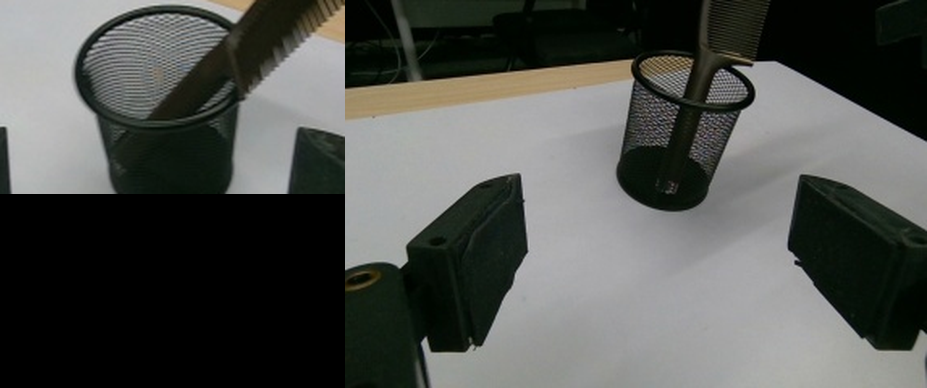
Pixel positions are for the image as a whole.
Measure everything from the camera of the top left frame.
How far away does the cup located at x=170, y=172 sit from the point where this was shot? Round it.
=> Around 9 in
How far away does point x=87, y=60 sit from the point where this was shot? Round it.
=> Around 9 in
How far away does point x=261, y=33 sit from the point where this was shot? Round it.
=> Around 7 in
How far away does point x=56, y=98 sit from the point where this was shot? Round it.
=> Around 13 in
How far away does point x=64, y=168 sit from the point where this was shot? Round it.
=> Around 11 in
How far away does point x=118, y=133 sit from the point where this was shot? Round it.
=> Around 8 in
